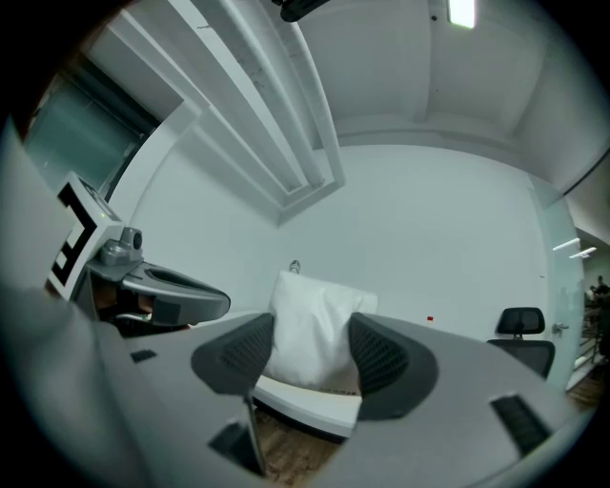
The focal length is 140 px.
[request] Please determine how far apart the spot at pixel (233, 229) and the spot near (315, 318) are. Give it in inches. No need to be exact.
[reply] 35 in
[request] At what distance from the camera does the spot near (315, 318) appear? Give it in inches. No need to be exact.
[reply] 4 in
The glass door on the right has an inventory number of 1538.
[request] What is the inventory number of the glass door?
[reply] The glass door's inventory number is 1538.
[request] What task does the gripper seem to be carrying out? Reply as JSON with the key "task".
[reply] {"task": "gripping or handling a white, cloth-like item"}
[request] Is the spot at pixel (220, 307) located more distant from the camera compared to the spot at pixel (343, 372)?
[reply] Yes
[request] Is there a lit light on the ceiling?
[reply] Yes, a bright light is on overhead.
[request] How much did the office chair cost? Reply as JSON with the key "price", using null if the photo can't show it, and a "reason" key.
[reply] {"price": null, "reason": "The photo can't show what the chair cost."}
[request] The spot at pixel (412, 256) farther than the spot at pixel (342, 366) by? Give it in inches. No need to be exact.
[reply] 26 in
